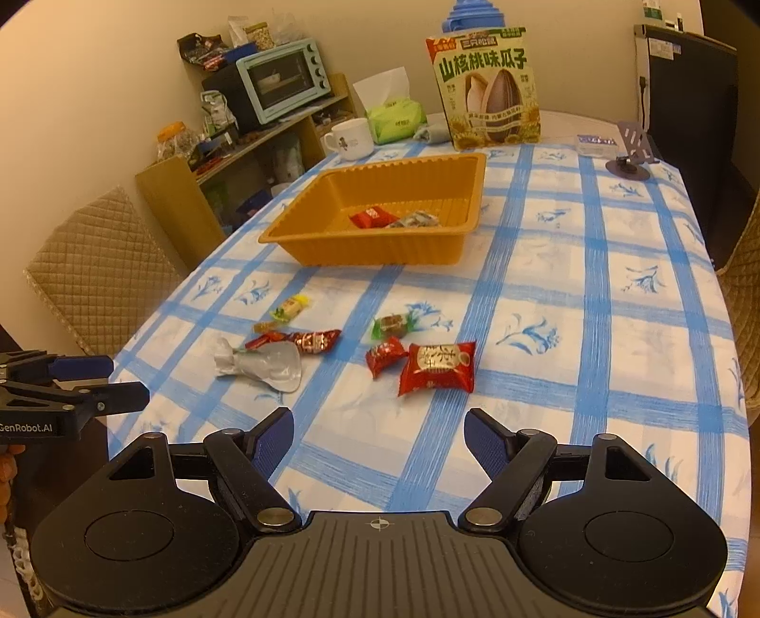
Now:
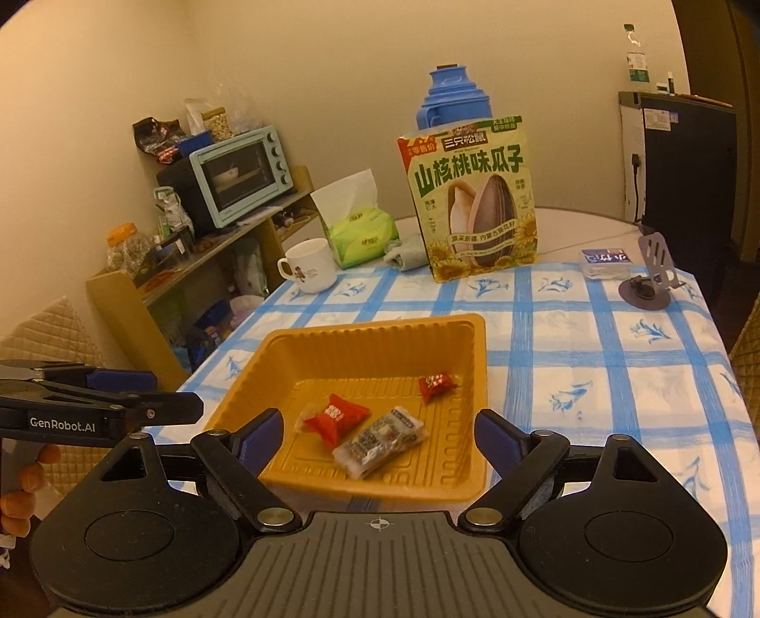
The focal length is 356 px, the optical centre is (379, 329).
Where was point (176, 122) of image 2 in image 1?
[218, 37]
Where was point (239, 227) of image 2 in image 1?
[281, 123]
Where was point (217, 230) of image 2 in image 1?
[261, 126]
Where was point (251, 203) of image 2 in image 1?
[292, 104]
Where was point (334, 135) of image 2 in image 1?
[370, 46]
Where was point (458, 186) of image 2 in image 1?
[474, 76]
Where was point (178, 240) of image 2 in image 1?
[226, 133]
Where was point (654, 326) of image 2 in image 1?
[630, 188]
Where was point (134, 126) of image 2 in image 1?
[179, 41]
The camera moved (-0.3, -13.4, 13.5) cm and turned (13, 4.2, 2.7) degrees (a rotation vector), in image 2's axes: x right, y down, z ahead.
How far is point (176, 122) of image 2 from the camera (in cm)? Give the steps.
Same point in image 1: (218, 37)
Lens distortion: too large to triangulate
Depth ≈ 112.6 cm
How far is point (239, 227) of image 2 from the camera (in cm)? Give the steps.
Same point in image 1: (281, 123)
Lens distortion: too large to triangulate
Depth ≈ 116.4 cm
